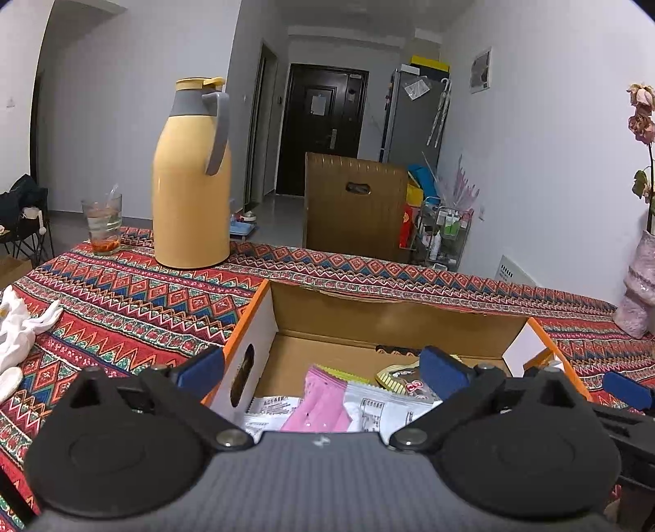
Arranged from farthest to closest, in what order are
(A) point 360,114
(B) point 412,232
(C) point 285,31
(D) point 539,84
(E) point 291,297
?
1. (A) point 360,114
2. (C) point 285,31
3. (B) point 412,232
4. (D) point 539,84
5. (E) point 291,297

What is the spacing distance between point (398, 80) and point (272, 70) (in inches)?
70.59

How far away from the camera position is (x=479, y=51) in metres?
1.643

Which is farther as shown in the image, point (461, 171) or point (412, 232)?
point (461, 171)

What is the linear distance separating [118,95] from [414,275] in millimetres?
3206

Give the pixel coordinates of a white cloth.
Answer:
(19, 327)

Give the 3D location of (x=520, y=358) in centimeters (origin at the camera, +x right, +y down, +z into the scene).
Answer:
(24.0, 10.3, 30.5)

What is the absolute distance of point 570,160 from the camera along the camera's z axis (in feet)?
2.802

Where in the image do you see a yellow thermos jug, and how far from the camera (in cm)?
(191, 176), 40.9 cm

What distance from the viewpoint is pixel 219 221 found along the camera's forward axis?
47.7 cm

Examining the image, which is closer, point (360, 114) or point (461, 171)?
point (461, 171)

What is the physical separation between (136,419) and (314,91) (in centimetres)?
484.6

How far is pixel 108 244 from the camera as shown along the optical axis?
470mm

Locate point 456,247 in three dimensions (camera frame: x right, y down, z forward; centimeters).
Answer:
(92.5, -17.9, 197.5)

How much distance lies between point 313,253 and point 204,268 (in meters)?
0.205

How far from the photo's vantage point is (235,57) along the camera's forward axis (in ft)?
6.966

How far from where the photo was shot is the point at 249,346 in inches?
10.05

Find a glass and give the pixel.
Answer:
(102,223)

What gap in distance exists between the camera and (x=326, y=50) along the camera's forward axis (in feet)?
11.972

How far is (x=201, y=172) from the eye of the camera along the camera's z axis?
412mm

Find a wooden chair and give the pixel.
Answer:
(354, 205)
